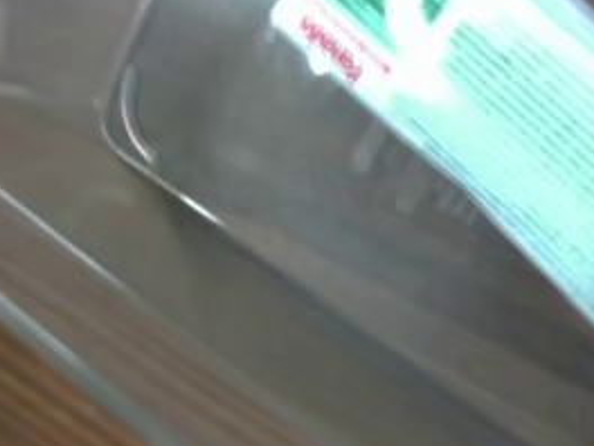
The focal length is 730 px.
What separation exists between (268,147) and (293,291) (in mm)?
44

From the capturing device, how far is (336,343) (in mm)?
217

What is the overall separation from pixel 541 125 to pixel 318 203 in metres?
0.073

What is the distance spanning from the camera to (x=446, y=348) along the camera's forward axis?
20.5 cm

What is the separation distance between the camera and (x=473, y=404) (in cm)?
20.3

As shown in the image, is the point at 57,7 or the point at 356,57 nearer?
the point at 356,57

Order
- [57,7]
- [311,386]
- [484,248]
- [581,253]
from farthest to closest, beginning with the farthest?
[57,7] > [311,386] > [484,248] > [581,253]

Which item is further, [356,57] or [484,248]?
[484,248]

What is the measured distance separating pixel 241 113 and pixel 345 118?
0.108 feet

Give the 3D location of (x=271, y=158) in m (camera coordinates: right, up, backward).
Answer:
(-0.008, 0.019, -0.222)

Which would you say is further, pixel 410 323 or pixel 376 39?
pixel 410 323

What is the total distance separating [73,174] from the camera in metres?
0.248

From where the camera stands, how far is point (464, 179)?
0.563 feet

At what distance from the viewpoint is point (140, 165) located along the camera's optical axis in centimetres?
23.8

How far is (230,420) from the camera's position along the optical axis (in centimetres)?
23.2

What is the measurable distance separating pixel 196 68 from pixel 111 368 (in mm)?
105

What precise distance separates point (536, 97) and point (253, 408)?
12.7 centimetres

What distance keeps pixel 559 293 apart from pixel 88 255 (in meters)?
0.151

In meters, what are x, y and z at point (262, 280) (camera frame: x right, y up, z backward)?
(-0.011, -0.018, -0.225)

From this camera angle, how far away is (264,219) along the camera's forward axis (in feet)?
0.734

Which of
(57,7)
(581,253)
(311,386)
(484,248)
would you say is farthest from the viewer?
(57,7)

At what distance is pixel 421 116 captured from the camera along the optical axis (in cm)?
17.5

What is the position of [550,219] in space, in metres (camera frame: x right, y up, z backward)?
(0.057, 0.001, -0.165)
